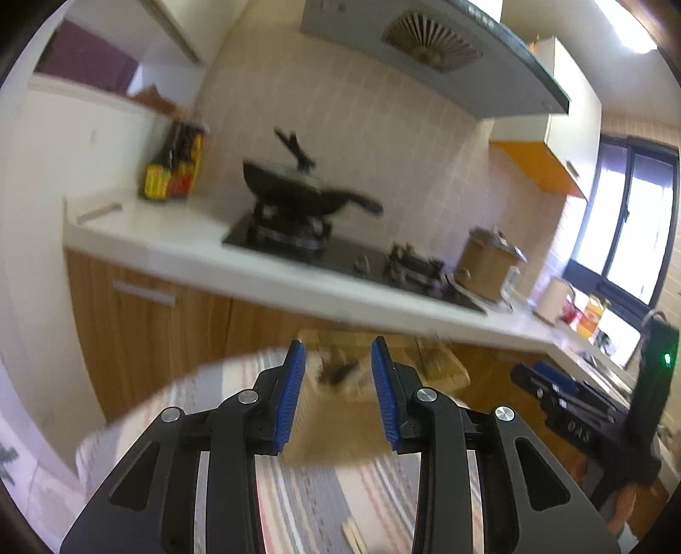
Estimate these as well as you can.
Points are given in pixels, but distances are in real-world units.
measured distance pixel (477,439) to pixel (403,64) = 116.5 cm
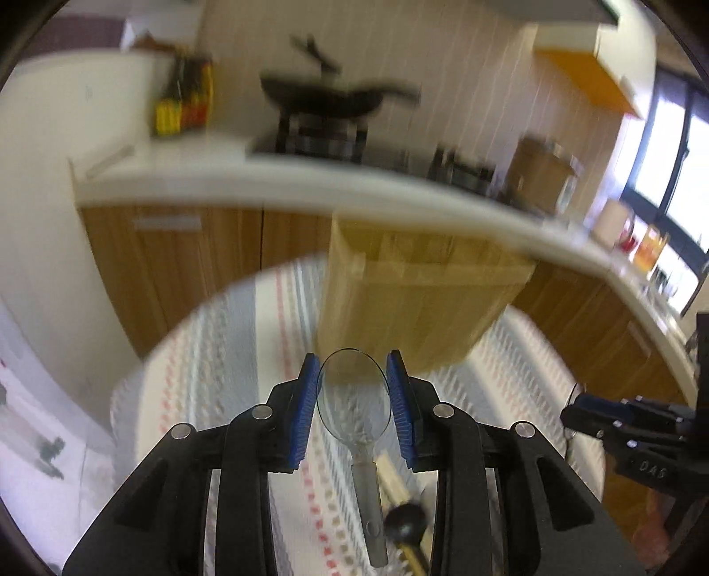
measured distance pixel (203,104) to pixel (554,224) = 112.2 cm
